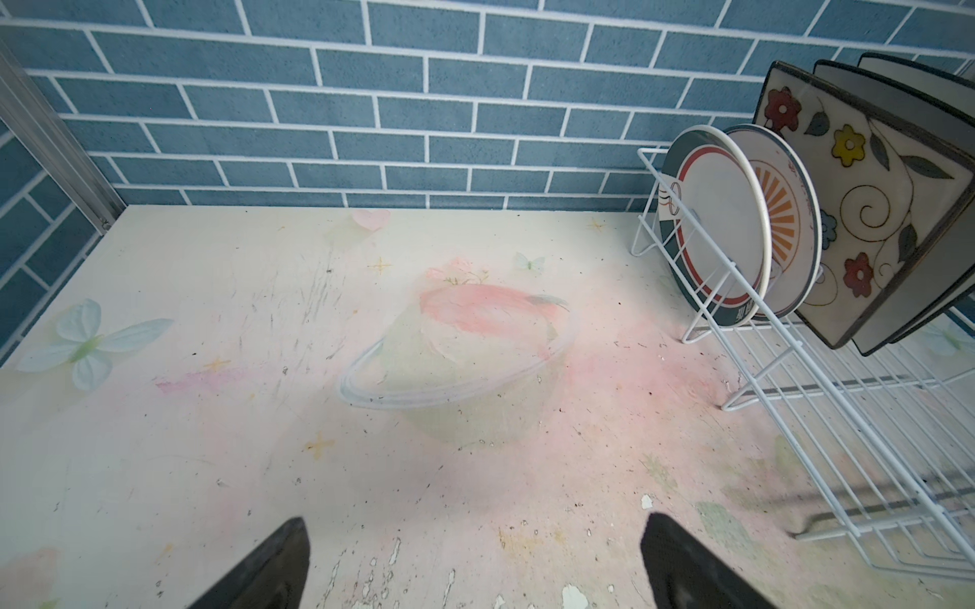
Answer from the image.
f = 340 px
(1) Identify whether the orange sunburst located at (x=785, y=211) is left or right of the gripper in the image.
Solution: right
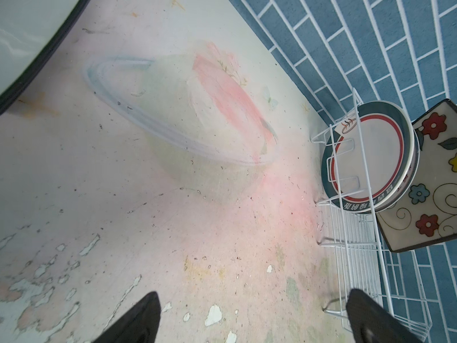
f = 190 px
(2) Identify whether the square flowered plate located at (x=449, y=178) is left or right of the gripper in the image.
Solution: right
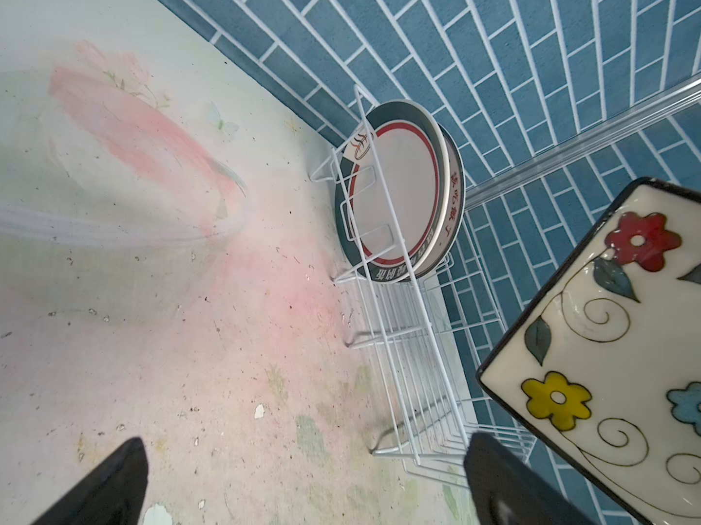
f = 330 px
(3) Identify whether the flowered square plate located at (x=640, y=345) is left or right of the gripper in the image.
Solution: right
